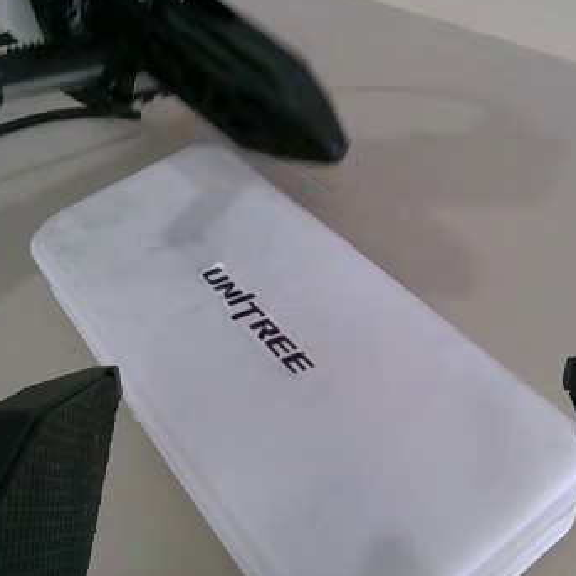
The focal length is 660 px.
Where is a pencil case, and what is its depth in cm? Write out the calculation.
Position in the image: (319, 429)
Opposite edges: (180, 481), (428, 307)
Size in the image = √((428 − 180)² + (481 − 307)²) = 303 px
True size ≈ 9.2 cm
Distance = focal length × true size / size in the image = 660 × 9.2 / 303 = 20.0 cm
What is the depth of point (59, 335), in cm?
24.9
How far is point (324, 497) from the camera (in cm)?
17.1
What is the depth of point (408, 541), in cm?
16.1
